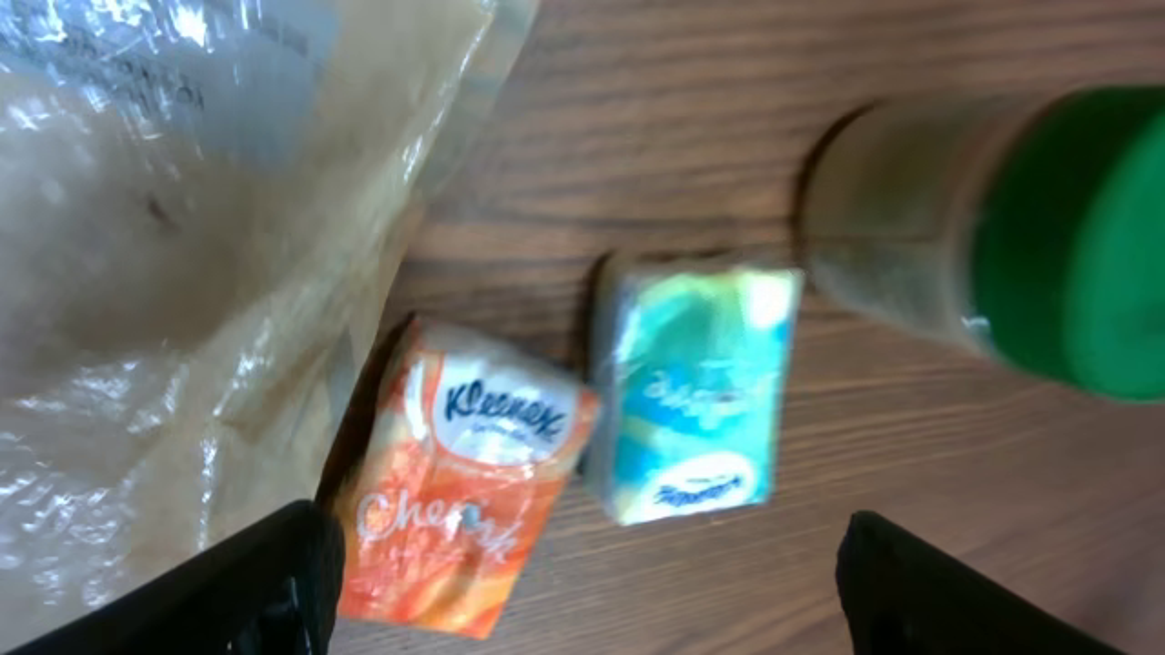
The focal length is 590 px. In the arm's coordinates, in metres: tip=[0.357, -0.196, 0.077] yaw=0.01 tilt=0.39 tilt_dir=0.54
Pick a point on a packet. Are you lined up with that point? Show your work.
Packet: at (486, 417)
Spot straight below the gripper: (510, 418)
Offset right in the image ≈ -0.005 m
Offset up in the image ≈ 0.001 m
Image right, in the arm's axes = (cos(yaw), sin(yaw)) = (cos(0.01), sin(0.01)) = (1.000, 0.010)
Image up, in the arm's axes = (-sin(yaw), cos(yaw)) = (-0.010, 1.000)
Move = offset right × image right + offset up × image up = -0.005 × (1.000, 0.010) + 0.001 × (-0.010, 1.000) = (-0.005, 0.001) m
New position = tip + move = (0.357, -0.196) + (-0.005, 0.001) = (0.352, -0.195) m
Distance to move = √((-0.005)² + 0.001²) = 0.005 m
Lined up (within 0.02 m)? 0.005 < 0.02, so yes
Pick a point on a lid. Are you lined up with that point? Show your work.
Lid: at (1069, 235)
Spot straight below the gripper: (510, 418)
Offset right in the image ≈ 0.100 m
Offset up in the image ≈ 0.046 m
Image right, in the arm's axes = (cos(yaw), sin(yaw)) = (cos(0.01), sin(0.01)) = (1.000, 0.010)
Image up, in the arm's axes = (-sin(yaw), cos(yaw)) = (-0.010, 1.000)
Move = offset right × image right + offset up × image up = 0.100 × (1.000, 0.010) + 0.046 × (-0.010, 1.000) = (0.100, 0.047) m
New position = tip + move = (0.357, -0.196) + (0.100, 0.047) = (0.457, -0.149) m
Distance to move = √(0.100² + 0.047²) = 0.110 m
Lined up (within 0.02 m)? 0.110 ≥ 0.02, so no
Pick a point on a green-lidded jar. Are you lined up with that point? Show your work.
Green-lidded jar: at (985, 217)
Spot straight below the gripper: (510, 418)
Offset right in the image ≈ 0.097 m
Offset up in the image ≈ 0.049 m
Image right, in the arm's axes = (cos(yaw), sin(yaw)) = (cos(0.01), sin(0.01)) = (1.000, 0.010)
Image up, in the arm's axes = (-sin(yaw), cos(yaw)) = (-0.010, 1.000)
Move = offset right × image right + offset up × image up = 0.097 × (1.000, 0.010) + 0.049 × (-0.010, 1.000) = (0.097, 0.050) m
New position = tip + move = (0.357, -0.196) + (0.097, 0.050) = (0.454, -0.146) m
Distance to move = √(0.097² + 0.050²) = 0.109 m
Lined up (within 0.02 m)? 0.109 ≥ 0.02, so no
